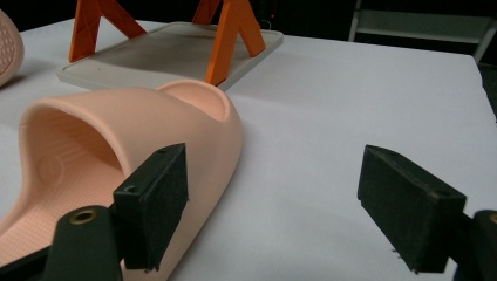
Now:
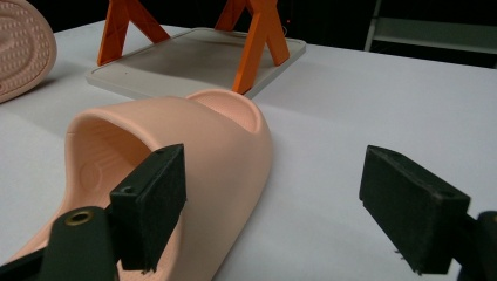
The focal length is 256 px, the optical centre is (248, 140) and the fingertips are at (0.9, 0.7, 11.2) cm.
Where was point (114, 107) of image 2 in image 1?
[70, 97]
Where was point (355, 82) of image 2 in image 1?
[331, 71]
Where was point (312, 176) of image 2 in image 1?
[285, 163]
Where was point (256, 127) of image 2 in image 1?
[224, 115]
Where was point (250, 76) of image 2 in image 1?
[223, 67]
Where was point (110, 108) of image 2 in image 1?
[66, 98]
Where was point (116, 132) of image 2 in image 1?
[77, 124]
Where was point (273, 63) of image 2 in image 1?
[249, 54]
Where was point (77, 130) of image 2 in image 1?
[31, 122]
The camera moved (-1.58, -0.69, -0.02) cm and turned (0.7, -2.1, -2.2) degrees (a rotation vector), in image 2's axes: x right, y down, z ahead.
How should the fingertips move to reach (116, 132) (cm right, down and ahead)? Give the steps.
Match in image 1: (77, 124)
Lens distortion: small
Corrected for the turn = (77, 124) rotated by (-0.7, 2.1, 2.2) degrees = (91, 121)
Disparity in x = 91 - 116 = -25 px
Pixels from centre = 91 - 248 = -157 px
Depth = (focal length * move right - pixels from centre * move ahead) / disparity = (256 * (-1.58) - (-157) * (-0.02)) / (-25) = (-404.48 - 3.14) / (-25) = -407.62 / (-25) = 16.3 cm
Right of the camera = (x - centre x) * depth / focal length = (116 - 248) * 16.3 / 256 = -8.4 cm
Down from the camera = (y - centre y) * depth / focal length = (132 - 140) * 16.3 / 256 = -0.5 cm
From the fingertips = (right, down, depth) - fingertips = (-8.4, -0.5, 16.3) - (0.9, 0.7, 11.2) = (-9.3, -1.2, 5.1) cm
If I closed now, would that point be between the fingertips? no
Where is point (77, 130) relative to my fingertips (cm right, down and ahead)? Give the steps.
Match in image 1: (31, 122)
Lens distortion: small
Corrected for the turn = (31, 122) rotated by (-0.7, 2.1, 2.2) degrees = (48, 118)
Disparity in x = 48 - 77 = -29 px
Pixels from centre = 48 - 248 = -200 px
Depth = (focal length * move right - pixels from centre * move ahead) / disparity = (256 * (-1.58) - (-200) * (-0.02)) / (-29) = (-404.48 - 4) / (-29) = -408.48 / (-29) = 14.1 cm
Right of the camera = (x - centre x) * depth / focal length = (77 - 248) * 14.1 / 256 = -9.4 cm
Down from the camera = (y - centre y) * depth / focal length = (130 - 140) * 14.1 / 256 = -0.6 cm
From the fingertips = (right, down, depth) - fingertips = (-9.4, -0.6, 14.1) - (0.9, 0.7, 11.2) = (-10.3, -1.3, 2.9) cm
If I closed now, would that point be between the fingertips? no
